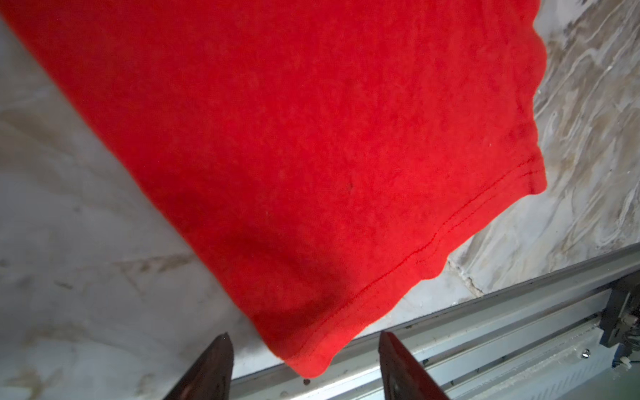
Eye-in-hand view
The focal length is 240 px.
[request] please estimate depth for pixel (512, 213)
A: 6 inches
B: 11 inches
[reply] A
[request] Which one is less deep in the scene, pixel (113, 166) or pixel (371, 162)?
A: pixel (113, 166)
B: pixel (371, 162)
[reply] A
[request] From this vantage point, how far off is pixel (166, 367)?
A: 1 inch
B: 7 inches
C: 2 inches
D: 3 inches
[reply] D
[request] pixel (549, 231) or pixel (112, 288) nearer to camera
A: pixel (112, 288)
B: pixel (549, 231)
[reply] A
